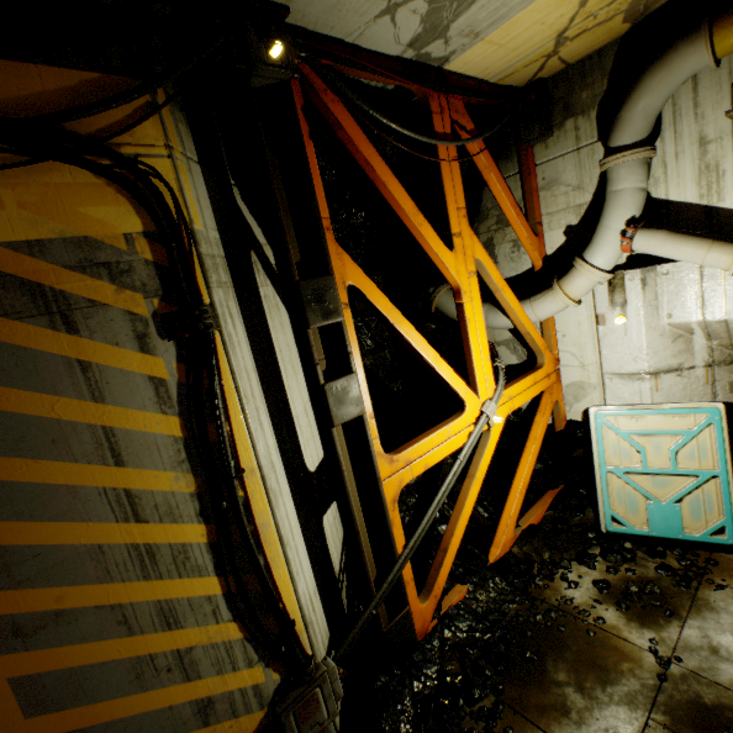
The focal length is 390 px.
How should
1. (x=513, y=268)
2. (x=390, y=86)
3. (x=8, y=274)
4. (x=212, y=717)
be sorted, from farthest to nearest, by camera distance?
1. (x=513, y=268)
2. (x=390, y=86)
3. (x=212, y=717)
4. (x=8, y=274)

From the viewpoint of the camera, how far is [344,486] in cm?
415

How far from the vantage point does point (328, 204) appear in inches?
202

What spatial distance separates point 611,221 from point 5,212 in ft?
21.5

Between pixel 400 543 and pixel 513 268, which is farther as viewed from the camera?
pixel 513 268

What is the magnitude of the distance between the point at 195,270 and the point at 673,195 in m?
6.29

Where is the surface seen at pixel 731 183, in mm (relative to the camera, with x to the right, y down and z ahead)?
(4625, -2323, 5067)

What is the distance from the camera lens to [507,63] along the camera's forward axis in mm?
5453

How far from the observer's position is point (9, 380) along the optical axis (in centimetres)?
248

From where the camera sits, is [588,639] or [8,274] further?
[588,639]

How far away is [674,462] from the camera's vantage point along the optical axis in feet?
18.7

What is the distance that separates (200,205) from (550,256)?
5.89 metres

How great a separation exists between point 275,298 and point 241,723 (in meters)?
4.28

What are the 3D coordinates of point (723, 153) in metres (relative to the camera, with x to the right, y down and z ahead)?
(4.51, -2.69, 5.04)

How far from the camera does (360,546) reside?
430cm

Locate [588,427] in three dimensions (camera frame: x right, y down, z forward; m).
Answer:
(4.04, 1.12, 7.25)

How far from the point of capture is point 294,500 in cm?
418

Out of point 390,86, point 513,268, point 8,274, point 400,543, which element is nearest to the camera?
point 8,274

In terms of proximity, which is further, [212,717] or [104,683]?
[212,717]

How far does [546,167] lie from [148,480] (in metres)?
7.22

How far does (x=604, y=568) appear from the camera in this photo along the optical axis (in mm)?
5735

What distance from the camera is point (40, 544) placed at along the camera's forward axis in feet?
8.47

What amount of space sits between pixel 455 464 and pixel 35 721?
4.45m
